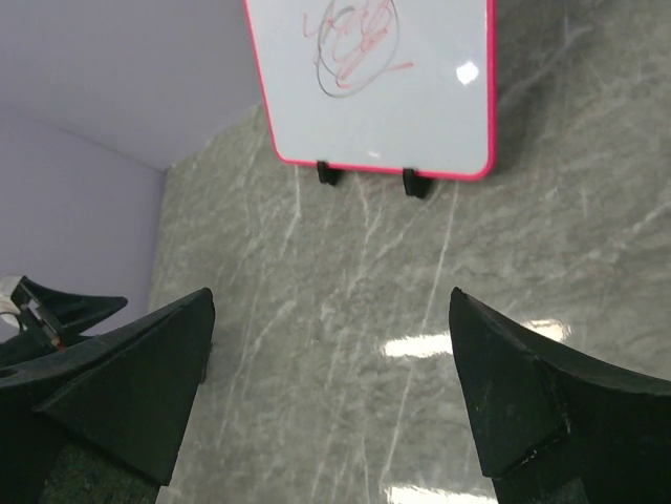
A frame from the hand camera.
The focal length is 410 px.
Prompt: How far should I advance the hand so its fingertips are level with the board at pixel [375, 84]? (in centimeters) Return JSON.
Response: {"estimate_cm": 32.8}

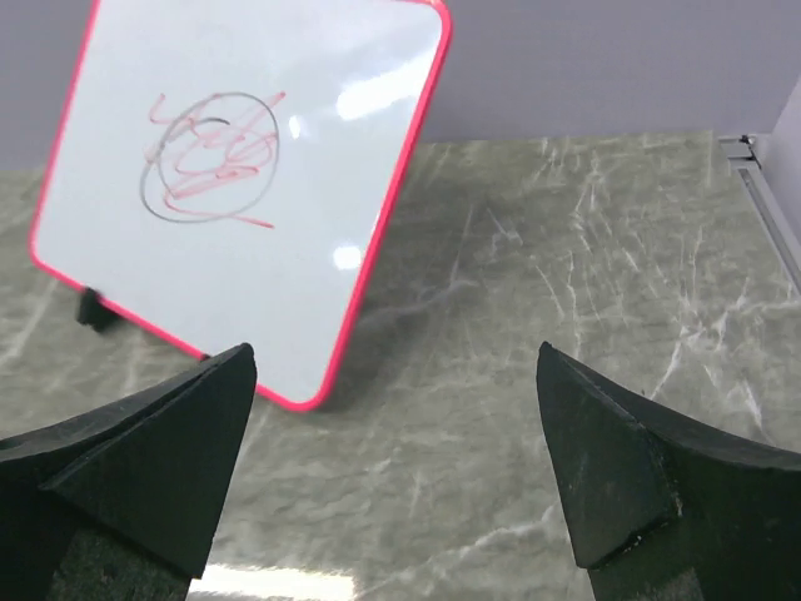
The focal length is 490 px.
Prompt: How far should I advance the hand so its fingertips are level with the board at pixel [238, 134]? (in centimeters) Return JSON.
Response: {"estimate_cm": 23.6}

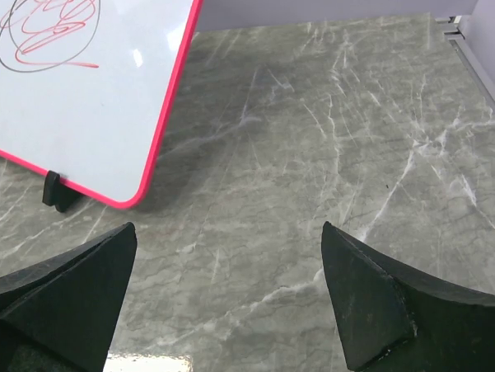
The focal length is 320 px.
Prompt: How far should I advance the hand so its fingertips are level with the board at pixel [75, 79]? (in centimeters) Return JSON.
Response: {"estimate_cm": 18.2}

